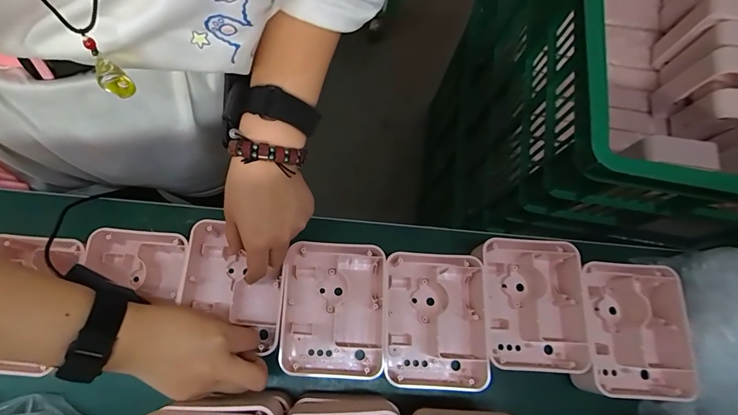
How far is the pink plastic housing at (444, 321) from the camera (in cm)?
37.3
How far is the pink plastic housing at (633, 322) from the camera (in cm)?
37.5
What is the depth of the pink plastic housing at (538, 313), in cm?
38.6
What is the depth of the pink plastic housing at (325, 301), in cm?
37.4
